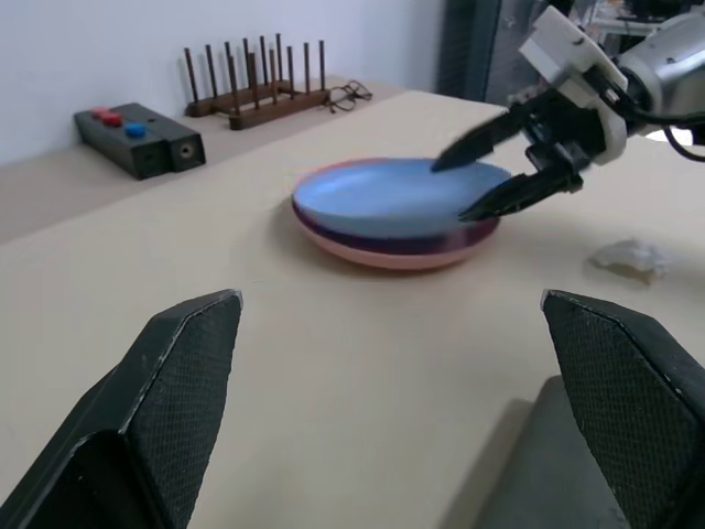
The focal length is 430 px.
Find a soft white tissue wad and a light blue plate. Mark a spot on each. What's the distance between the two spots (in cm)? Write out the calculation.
Soft white tissue wad: at (637, 254), depth ≈ 34.6 cm
Light blue plate: at (380, 198), depth ≈ 42.4 cm
Offset in the image plane ≈ 21.1 cm
Depth offset = 42.4 - 34.6 = 7.8 cm
Straight-line distance = √(offset in the image plane² + depth offset²) = √(21.1² + 7.8²) = 22.5 cm
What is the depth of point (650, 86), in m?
0.28
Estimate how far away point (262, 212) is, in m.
0.42
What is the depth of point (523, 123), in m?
0.33
